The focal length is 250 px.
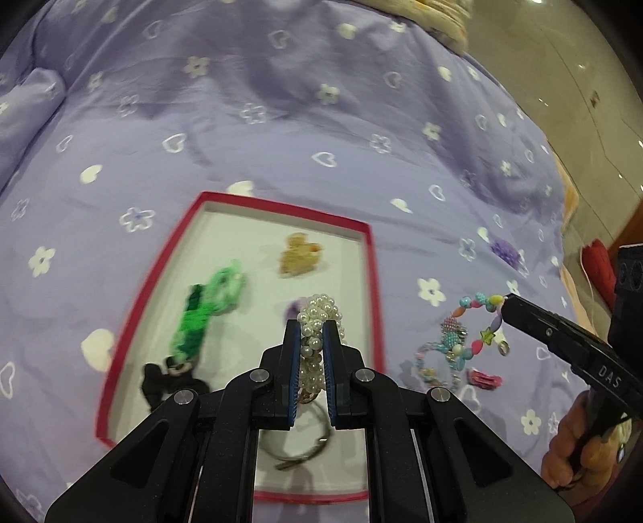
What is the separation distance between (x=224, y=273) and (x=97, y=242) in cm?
16.1

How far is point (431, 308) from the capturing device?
27.9cm

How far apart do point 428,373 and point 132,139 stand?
20.38 inches

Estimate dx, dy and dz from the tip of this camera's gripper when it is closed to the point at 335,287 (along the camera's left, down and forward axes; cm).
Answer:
(-2.8, -1.1, 13.3)

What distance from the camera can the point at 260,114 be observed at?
361 mm

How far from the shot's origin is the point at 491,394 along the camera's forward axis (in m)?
0.214

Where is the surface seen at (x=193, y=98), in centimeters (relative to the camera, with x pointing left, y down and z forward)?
(19.3, -27.4, 30.9)

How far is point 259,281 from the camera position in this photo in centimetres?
24.7

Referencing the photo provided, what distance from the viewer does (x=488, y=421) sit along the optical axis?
0.611 feet

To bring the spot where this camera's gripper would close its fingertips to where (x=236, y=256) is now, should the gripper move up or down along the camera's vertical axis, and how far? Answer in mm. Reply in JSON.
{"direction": "up", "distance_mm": 43}

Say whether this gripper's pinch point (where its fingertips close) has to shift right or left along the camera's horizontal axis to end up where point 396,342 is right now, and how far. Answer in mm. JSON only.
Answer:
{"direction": "right", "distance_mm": 89}

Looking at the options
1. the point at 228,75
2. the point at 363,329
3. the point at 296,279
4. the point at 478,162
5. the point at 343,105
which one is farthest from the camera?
the point at 478,162

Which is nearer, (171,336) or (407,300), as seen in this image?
(171,336)

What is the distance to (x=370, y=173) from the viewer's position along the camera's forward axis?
0.392 meters

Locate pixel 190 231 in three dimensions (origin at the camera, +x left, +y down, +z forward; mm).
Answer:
(135, -38, 256)

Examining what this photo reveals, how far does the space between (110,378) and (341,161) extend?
414mm

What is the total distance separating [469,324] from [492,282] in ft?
0.436

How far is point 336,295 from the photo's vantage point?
25.7cm

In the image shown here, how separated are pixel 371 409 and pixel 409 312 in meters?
0.222

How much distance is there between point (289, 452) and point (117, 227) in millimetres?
286

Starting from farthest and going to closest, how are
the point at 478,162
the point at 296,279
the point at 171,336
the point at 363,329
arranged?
the point at 478,162, the point at 296,279, the point at 363,329, the point at 171,336

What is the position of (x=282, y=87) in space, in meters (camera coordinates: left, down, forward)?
(0.047, -0.304, 0.346)

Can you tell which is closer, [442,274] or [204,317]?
[204,317]

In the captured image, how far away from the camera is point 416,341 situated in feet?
0.798

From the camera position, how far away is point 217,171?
317 millimetres

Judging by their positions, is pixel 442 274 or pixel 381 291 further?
pixel 442 274

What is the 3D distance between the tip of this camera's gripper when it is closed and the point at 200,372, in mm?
114
